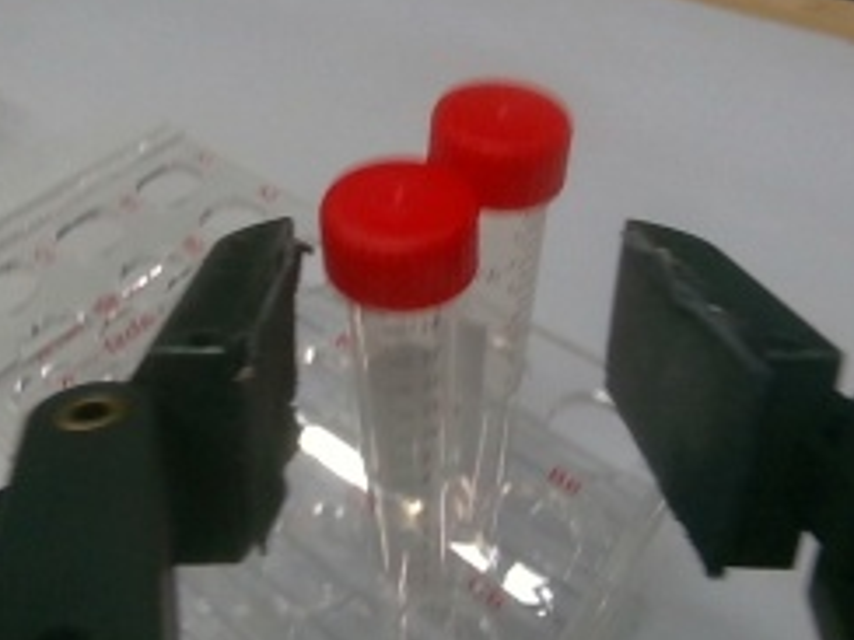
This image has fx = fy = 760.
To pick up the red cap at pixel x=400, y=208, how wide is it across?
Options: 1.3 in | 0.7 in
0.7 in
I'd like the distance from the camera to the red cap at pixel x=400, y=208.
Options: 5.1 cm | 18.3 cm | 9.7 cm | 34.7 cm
9.7 cm
